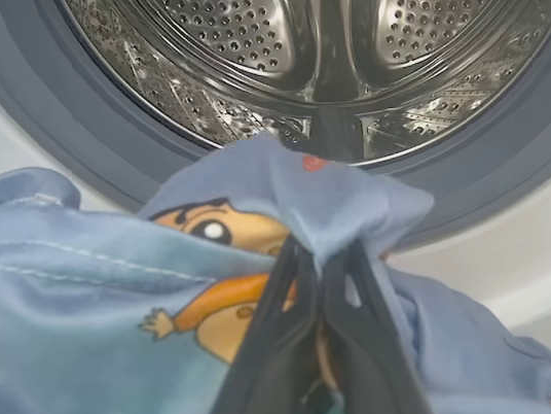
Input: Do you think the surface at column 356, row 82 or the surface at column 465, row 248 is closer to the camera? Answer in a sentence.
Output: The closer one is the surface at column 465, row 248.
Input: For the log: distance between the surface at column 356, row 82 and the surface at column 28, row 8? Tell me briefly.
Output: Approximately 0.419 metres.
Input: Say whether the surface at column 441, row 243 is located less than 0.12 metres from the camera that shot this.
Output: No
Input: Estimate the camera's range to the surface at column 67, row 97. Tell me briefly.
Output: Approximately 0.264 metres.
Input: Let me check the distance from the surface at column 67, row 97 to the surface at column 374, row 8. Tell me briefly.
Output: Best guess: 0.387 metres.
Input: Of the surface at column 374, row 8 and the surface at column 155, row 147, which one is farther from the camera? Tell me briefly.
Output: The surface at column 374, row 8, I'd say.
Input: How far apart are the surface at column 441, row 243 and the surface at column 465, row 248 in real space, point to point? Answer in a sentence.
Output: The distance is about 0.015 metres.
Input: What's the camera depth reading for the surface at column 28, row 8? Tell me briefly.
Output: Roughly 0.255 metres.
